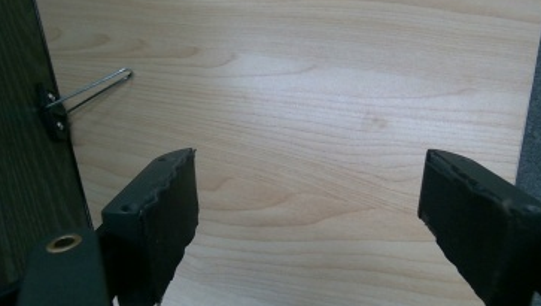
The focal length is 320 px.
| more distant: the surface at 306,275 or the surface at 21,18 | surface at 21,18 |
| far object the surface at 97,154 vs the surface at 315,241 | surface at 97,154 |
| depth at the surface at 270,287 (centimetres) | 24.1 |
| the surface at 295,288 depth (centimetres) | 23.7 |
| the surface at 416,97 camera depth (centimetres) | 22.9 |
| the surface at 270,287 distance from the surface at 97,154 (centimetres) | 18.1 |
